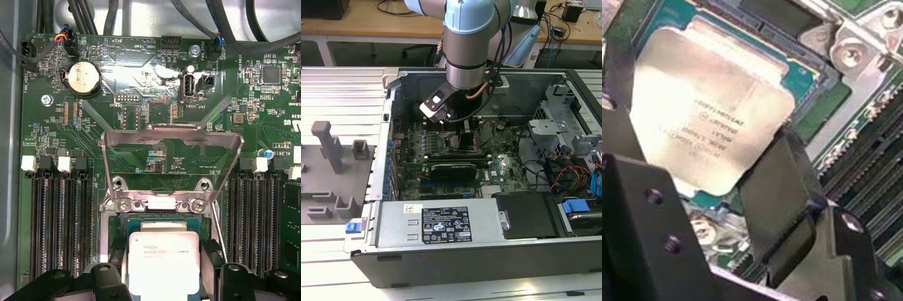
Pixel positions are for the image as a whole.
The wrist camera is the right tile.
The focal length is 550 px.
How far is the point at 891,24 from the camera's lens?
151mm

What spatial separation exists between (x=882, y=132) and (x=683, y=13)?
0.223 ft

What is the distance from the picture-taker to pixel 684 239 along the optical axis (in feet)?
0.262

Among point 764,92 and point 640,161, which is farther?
point 764,92

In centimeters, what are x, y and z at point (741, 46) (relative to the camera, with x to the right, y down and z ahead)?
(-0.3, -2.6, 13.9)

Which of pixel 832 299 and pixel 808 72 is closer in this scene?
pixel 832 299

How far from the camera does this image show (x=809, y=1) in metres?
0.140

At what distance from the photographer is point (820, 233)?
0.117m

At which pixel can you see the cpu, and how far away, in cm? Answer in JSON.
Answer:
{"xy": [706, 117], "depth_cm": 14.4}

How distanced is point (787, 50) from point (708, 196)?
0.049m

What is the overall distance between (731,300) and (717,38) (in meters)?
0.073

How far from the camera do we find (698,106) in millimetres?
142

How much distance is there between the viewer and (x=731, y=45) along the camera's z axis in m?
0.138

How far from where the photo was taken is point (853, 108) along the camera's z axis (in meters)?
0.161

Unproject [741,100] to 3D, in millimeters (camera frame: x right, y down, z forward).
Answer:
(-3, -13, 142)

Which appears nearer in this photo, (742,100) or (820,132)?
(742,100)

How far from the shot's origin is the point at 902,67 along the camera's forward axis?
14.3 cm
